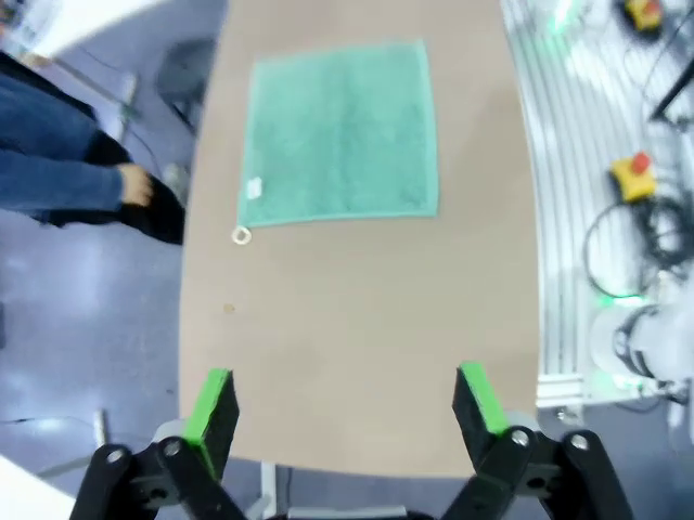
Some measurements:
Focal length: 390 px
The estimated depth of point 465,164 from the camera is 59.2 cm.
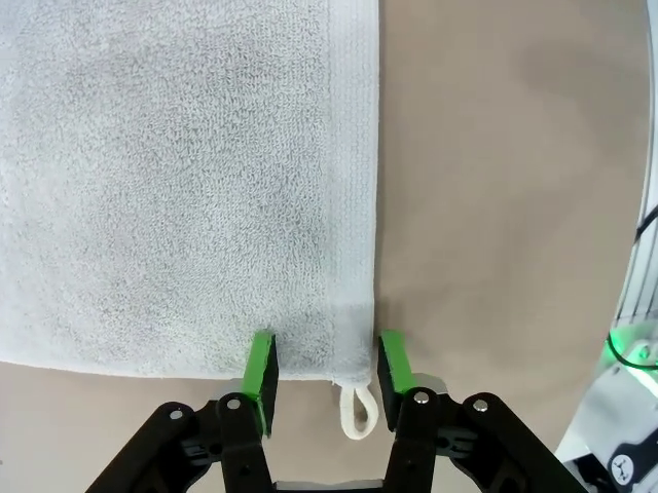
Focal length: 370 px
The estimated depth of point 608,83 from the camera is 11.8 cm.
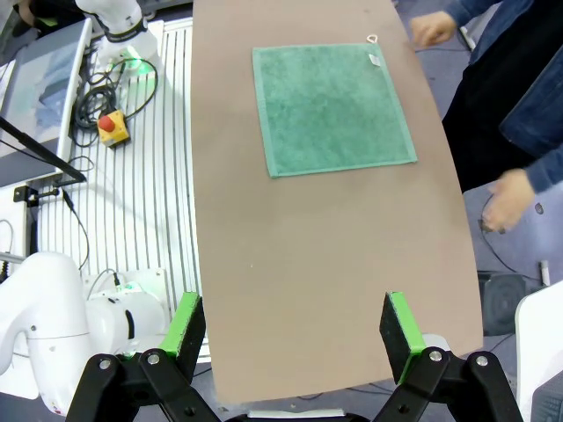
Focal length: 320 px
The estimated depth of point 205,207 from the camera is 63.5 cm.
